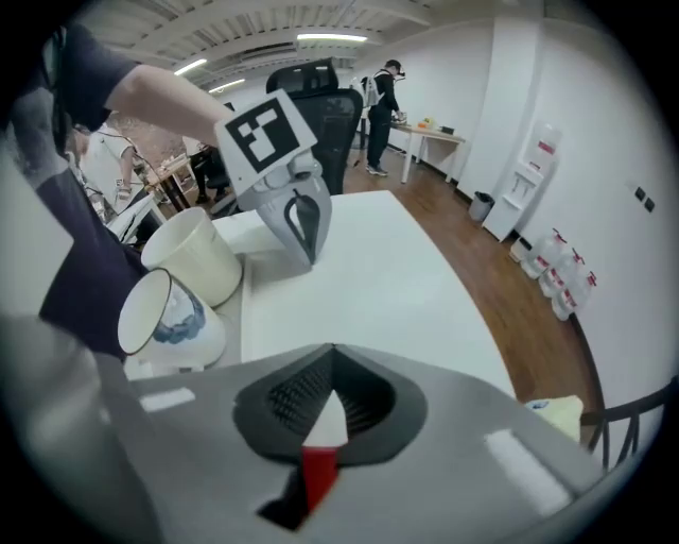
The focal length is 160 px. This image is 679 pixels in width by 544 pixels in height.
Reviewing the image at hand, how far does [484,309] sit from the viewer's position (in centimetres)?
88.3

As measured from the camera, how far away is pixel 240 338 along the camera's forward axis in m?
0.16

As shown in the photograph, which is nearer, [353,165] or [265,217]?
[265,217]

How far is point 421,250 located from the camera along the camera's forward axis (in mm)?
247

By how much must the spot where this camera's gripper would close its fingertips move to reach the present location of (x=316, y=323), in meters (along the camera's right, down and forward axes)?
(-0.018, 0.012, 0.076)

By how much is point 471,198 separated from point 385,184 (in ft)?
4.04

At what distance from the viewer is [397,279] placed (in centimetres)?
21.6

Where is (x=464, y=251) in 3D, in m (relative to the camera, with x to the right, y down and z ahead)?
(1.135, -0.152, 1.217)

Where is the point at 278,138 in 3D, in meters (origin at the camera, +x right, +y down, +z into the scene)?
(-0.053, -0.116, 0.116)

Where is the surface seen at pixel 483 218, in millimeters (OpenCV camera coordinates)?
(1707, -584, 1452)

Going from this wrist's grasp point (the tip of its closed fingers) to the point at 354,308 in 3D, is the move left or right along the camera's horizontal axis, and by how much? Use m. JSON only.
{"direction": "right", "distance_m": 0.028}

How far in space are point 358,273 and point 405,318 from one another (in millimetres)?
87

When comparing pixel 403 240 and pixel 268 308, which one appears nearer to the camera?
pixel 268 308

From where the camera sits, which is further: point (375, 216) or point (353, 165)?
point (353, 165)

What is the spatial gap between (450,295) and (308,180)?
241 millimetres

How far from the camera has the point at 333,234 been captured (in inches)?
10.93

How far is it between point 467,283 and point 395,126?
2.10 meters

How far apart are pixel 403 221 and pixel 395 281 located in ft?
0.47

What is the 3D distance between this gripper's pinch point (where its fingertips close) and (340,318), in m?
0.08

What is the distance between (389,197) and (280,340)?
1.197 feet

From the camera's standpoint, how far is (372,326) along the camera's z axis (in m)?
0.18

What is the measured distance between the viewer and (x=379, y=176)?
2.13 m

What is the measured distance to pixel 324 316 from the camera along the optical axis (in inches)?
7.41

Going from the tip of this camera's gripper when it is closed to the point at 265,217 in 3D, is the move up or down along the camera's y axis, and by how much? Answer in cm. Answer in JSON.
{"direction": "up", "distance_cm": 11.2}

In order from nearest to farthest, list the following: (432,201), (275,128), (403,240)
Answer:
(275,128), (403,240), (432,201)

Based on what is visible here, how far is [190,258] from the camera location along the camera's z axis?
12.4 cm

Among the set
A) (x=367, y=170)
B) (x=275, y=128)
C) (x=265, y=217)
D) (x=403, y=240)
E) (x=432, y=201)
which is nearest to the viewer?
(x=275, y=128)
